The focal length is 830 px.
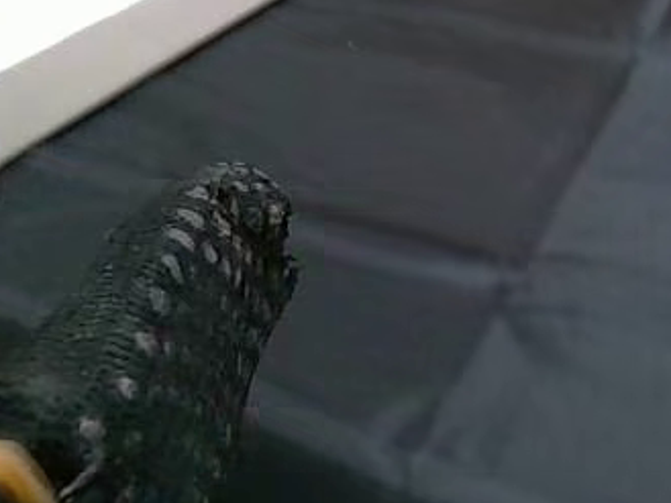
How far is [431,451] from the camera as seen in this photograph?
19.2cm

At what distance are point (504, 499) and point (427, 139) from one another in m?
0.161

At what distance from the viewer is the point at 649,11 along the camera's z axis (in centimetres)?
40.4

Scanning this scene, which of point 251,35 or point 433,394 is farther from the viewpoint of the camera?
point 251,35

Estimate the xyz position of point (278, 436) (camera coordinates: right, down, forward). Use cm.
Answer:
(-1.3, 4.3, 20.4)

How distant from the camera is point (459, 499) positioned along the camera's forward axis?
186 millimetres

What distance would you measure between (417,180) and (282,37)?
0.153 metres

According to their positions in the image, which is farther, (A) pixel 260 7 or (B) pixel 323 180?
(A) pixel 260 7

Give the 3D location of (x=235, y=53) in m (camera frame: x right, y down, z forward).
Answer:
(-0.047, -0.094, 0.392)

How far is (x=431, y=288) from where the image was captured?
0.778ft

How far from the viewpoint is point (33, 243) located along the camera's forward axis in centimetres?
27.0

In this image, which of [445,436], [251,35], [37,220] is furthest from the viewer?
[251,35]

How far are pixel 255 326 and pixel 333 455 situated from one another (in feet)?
0.368

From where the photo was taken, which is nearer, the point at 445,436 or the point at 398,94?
the point at 445,436

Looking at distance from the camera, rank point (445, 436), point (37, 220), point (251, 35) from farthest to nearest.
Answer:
1. point (251, 35)
2. point (37, 220)
3. point (445, 436)

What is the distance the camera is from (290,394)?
210mm

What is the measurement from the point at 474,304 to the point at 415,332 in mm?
20

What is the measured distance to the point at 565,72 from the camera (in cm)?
35.1

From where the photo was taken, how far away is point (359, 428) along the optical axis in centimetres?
19.9

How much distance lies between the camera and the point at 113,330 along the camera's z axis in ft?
0.226

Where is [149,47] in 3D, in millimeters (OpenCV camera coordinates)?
(-82, -91, 373)

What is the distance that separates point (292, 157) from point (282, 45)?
0.373 ft

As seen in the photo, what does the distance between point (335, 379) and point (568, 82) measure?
0.640 ft
